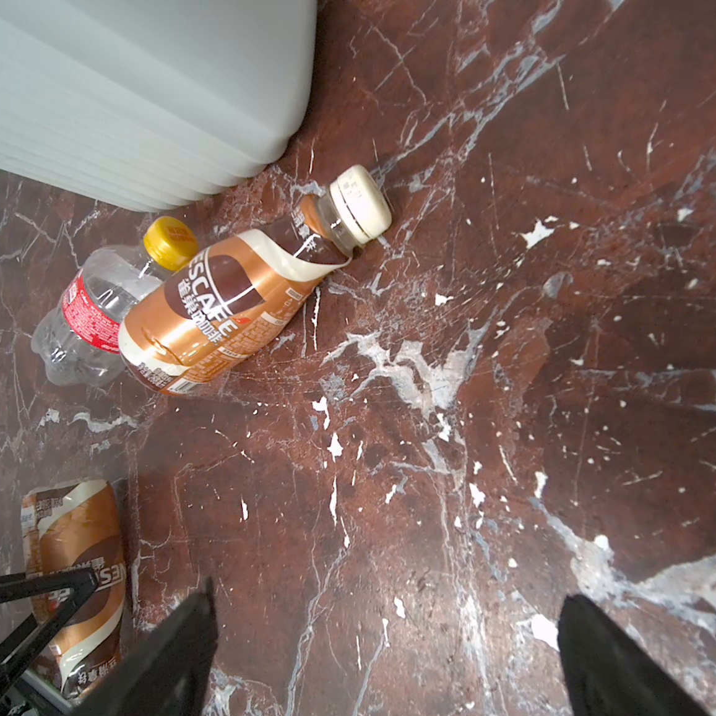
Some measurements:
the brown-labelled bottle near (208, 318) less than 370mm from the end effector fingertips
yes
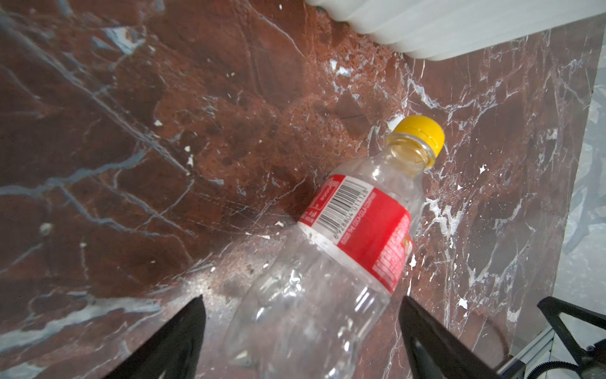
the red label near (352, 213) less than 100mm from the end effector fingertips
yes
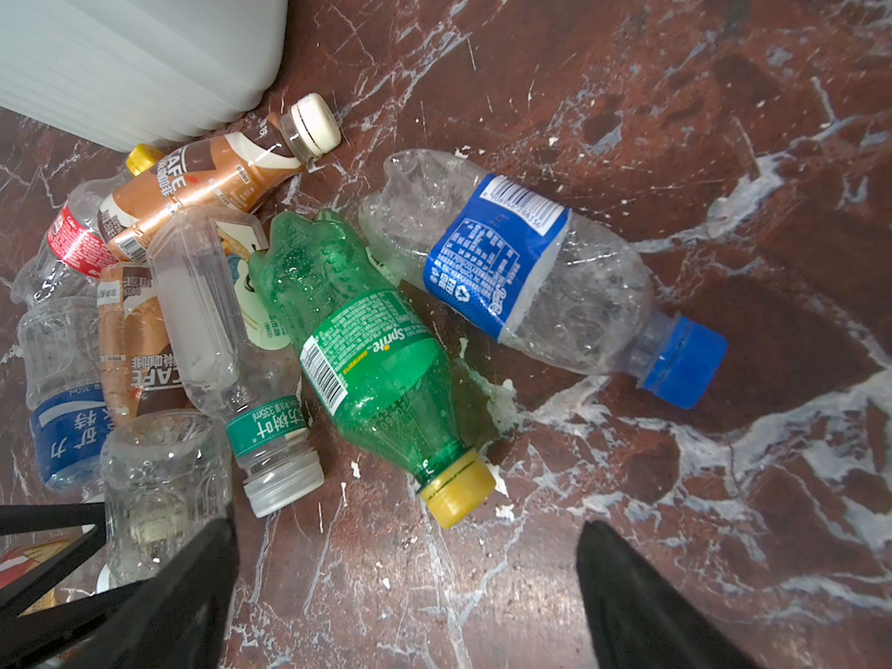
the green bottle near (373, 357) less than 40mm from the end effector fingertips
no
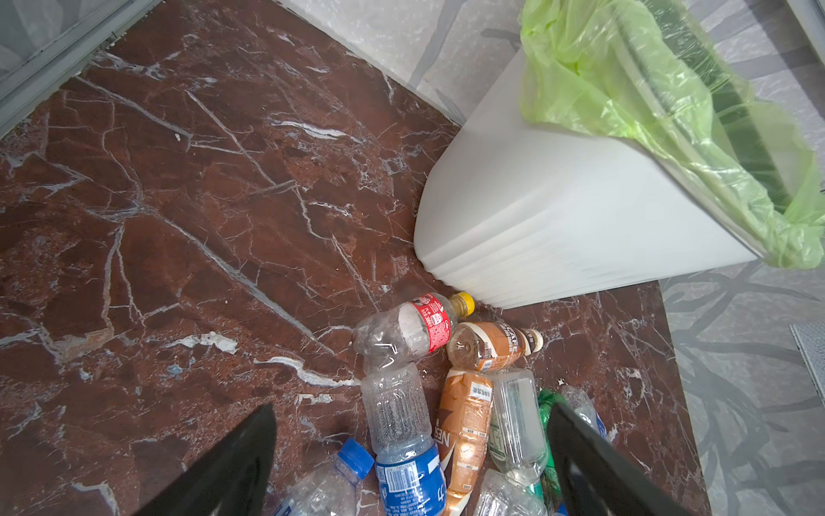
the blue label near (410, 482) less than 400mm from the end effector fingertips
yes
